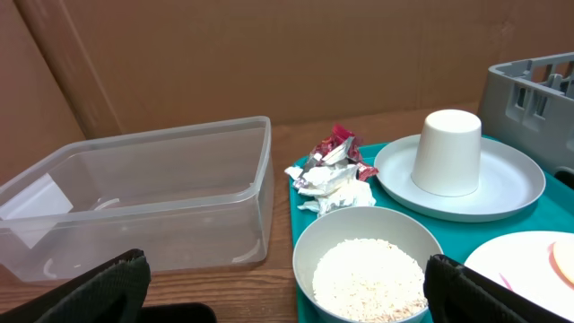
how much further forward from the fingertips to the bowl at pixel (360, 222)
roughly 16.5 cm
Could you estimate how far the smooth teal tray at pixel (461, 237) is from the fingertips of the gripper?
roughly 27.2 cm
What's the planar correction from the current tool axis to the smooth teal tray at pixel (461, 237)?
17.8 cm to the right, then 12.7 cm down
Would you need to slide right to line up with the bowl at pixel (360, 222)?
yes
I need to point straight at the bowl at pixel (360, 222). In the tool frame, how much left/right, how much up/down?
7.2 cm to the right, then 11.1 cm down
